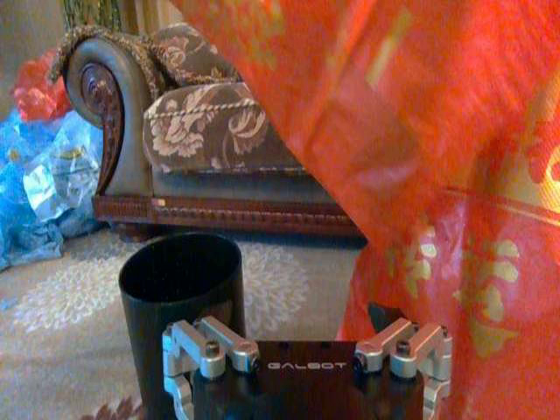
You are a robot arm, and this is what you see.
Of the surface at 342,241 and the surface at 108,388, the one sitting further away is the surface at 342,241.
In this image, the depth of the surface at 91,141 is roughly 119.6 centimeters.
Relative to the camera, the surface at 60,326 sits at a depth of 81.8 centimeters.
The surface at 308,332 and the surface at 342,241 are 44.2 centimeters apart.
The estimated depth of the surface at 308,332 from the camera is 79.0 centimeters.
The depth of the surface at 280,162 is 92.2 centimeters.
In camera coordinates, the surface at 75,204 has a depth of 112.3 centimeters.
